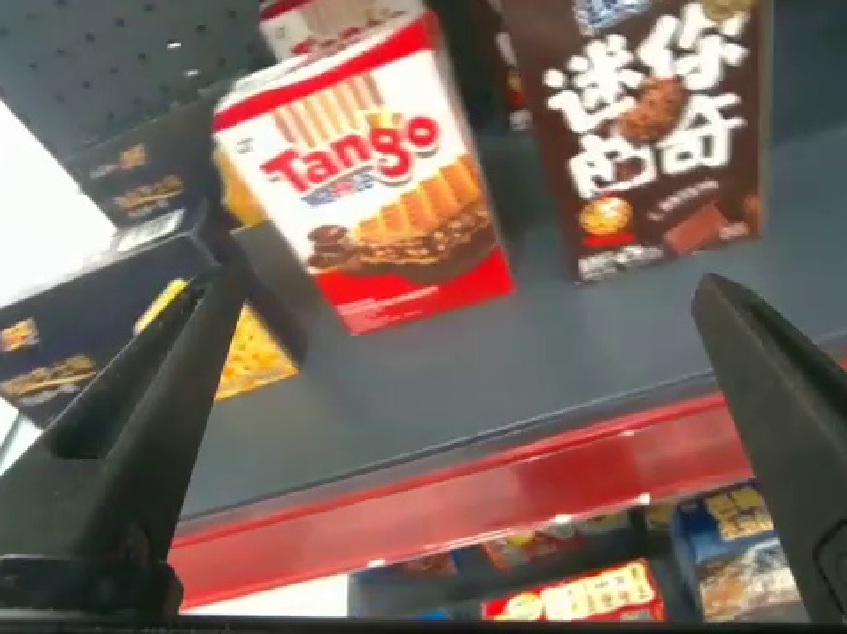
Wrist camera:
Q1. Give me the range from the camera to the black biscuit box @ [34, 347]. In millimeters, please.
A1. Depth: 298 millimeters.

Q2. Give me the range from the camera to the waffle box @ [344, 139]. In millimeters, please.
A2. Depth: 246 millimeters.

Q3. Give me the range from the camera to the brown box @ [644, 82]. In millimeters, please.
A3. Depth: 225 millimeters.

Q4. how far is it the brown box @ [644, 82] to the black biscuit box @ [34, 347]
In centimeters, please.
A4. It's about 31.4 centimeters.

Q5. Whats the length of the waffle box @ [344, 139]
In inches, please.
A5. Approximately 5.5 inches.

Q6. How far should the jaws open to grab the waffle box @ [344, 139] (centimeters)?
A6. It's about 9.8 centimeters across.

